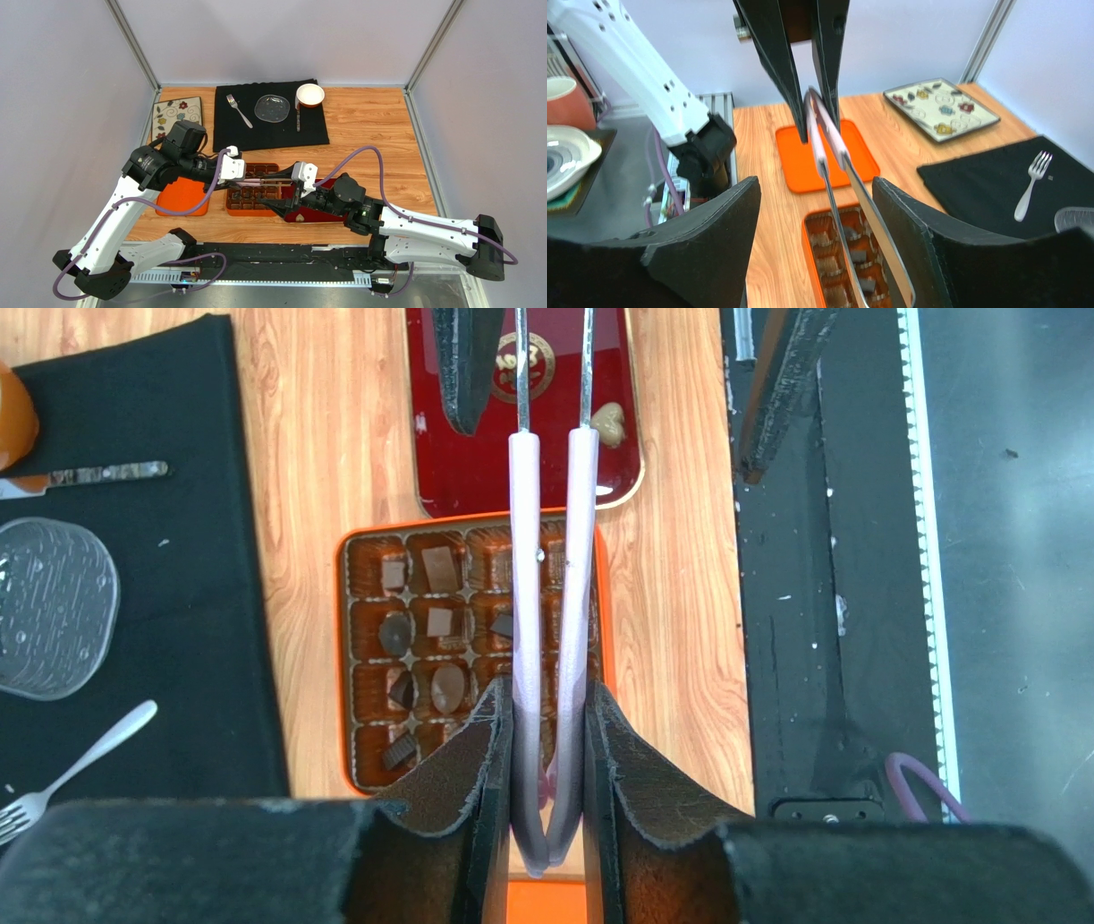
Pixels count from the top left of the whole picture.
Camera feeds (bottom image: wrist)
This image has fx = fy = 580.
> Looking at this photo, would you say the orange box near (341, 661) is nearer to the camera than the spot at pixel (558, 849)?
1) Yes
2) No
2) No
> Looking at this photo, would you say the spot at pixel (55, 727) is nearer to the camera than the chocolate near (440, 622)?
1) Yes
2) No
2) No
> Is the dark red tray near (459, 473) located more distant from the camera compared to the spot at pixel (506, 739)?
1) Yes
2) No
1) Yes
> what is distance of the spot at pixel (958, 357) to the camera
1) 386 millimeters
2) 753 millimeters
1) 386 millimeters
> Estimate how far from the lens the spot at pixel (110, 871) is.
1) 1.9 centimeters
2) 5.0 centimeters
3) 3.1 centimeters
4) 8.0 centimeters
3) 3.1 centimeters
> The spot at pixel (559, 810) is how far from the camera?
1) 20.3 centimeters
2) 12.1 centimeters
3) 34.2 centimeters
2) 12.1 centimeters
